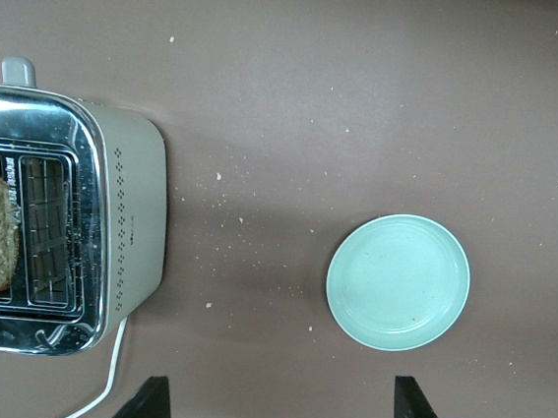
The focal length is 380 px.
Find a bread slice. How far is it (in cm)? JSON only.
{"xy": [0, 237], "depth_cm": 34.2}
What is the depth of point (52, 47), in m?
0.472
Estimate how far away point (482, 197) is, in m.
0.522
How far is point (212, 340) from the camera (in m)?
0.563
